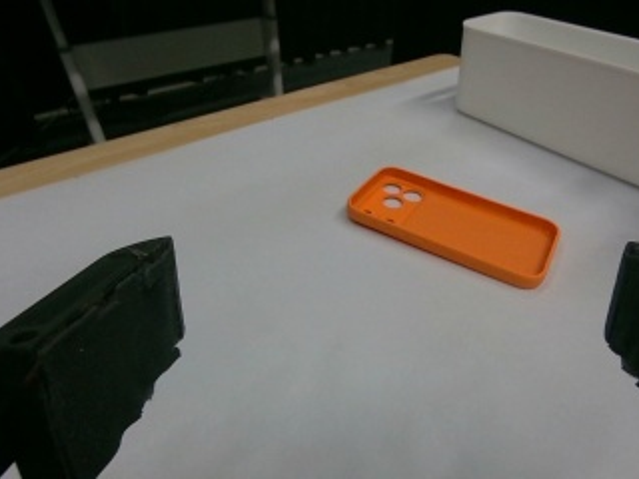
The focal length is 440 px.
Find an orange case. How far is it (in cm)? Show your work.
Location: (472, 230)
Edges: (356, 191), (550, 259)
Size in the image = sqrt((550 - 356)**2 + (259 - 191)**2) = 206 px
Real size ~ 15.6 cm
Distance = focal length * real size / size in the image = 440 * 15.6 / 206 = 33.3 cm
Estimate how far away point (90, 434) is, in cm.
6.2
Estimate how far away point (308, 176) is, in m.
0.388
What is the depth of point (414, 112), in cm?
50.2
